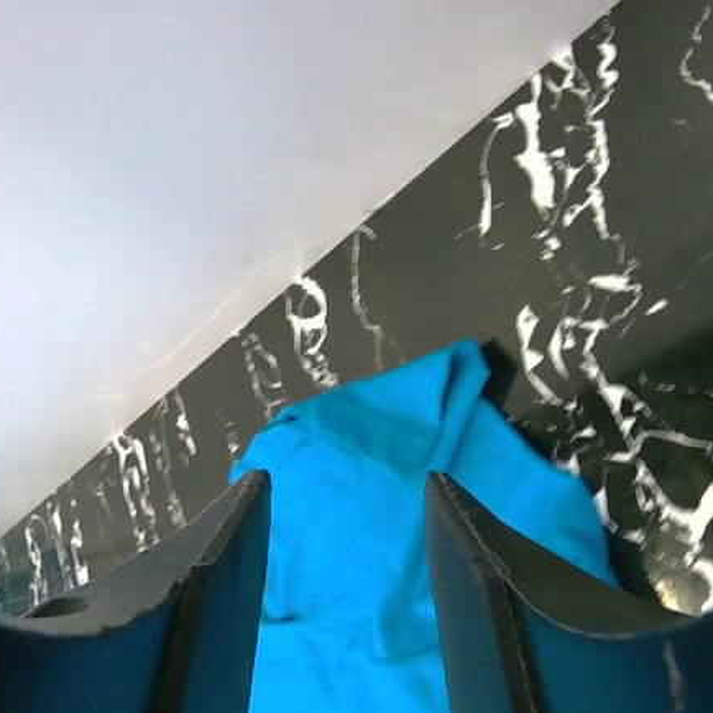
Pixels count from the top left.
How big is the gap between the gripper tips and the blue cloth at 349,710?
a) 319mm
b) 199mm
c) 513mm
b) 199mm
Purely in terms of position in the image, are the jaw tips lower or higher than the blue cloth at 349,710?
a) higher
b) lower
a) higher
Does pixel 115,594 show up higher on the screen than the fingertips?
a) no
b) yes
a) no
